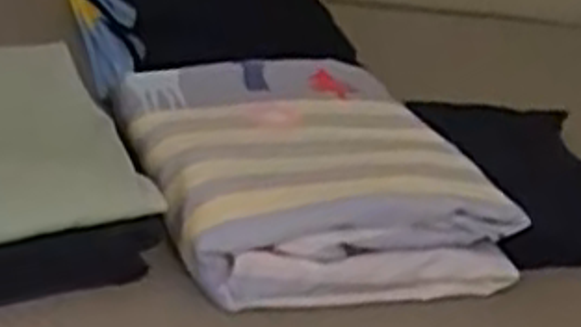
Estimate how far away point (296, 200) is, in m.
0.862
